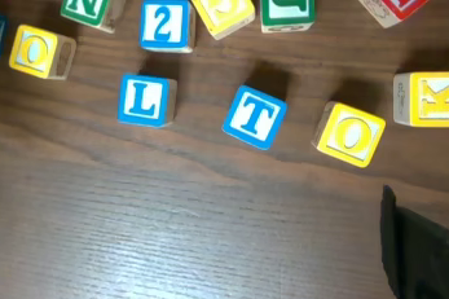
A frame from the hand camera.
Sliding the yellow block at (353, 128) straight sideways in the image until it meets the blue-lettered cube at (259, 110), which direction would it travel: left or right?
left
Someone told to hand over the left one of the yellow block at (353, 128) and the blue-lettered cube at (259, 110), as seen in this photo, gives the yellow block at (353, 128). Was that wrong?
yes
